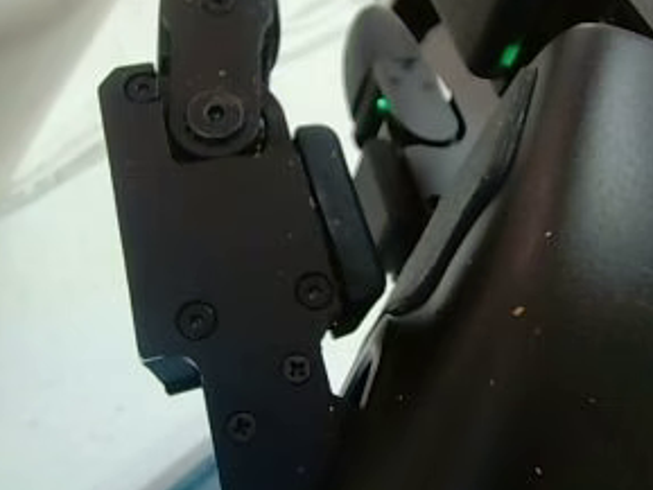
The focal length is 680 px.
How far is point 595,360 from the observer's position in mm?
54

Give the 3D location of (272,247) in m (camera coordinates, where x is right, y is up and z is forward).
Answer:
(-0.006, 0.000, 0.076)

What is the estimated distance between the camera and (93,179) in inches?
11.49

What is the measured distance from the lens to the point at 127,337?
0.272 meters

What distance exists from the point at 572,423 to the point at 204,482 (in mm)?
235

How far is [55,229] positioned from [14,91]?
0.146 m

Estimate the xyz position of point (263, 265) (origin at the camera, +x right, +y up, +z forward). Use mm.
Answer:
(-7, -2, 76)

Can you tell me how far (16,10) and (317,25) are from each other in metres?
0.373

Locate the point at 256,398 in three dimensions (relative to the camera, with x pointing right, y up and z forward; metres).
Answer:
(-0.007, -0.016, 0.071)

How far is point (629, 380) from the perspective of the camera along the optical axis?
0.176 feet

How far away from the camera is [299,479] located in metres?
0.069

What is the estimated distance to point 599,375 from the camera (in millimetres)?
53

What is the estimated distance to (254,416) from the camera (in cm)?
7.1

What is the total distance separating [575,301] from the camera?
0.180ft

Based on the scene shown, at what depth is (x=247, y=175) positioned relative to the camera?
0.079 meters
